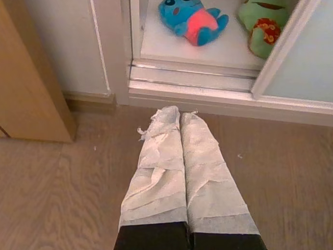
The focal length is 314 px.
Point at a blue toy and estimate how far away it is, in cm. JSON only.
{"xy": [192, 19], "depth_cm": 78.0}
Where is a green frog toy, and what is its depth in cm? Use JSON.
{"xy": [263, 21], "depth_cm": 78.5}
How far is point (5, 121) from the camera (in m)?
0.687
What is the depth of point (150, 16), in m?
0.886
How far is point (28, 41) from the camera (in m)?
0.457
